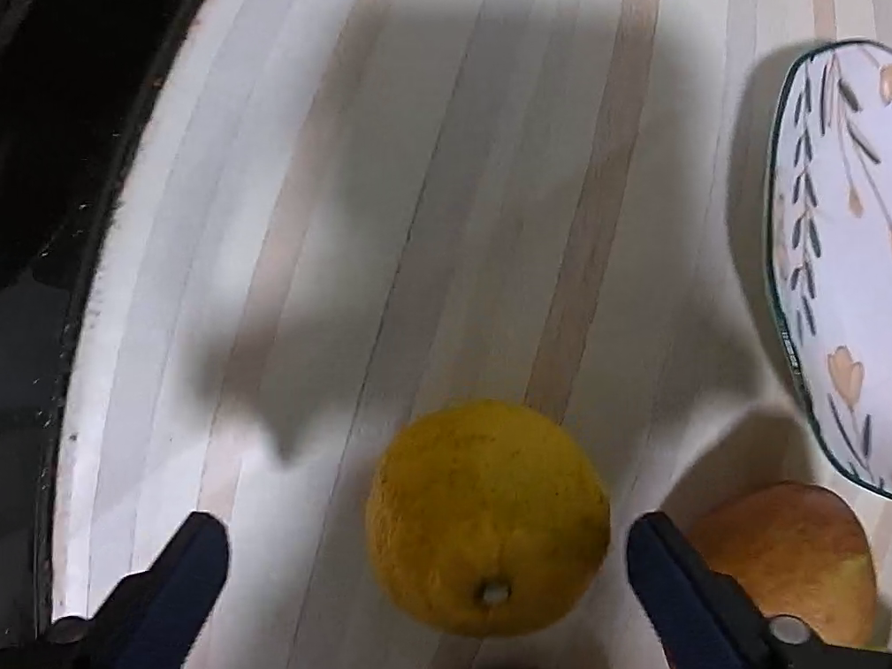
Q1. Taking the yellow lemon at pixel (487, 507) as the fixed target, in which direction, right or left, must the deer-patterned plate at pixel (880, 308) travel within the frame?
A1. Left

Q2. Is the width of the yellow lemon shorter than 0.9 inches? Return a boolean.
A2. False

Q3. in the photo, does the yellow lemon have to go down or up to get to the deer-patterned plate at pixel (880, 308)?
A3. Up

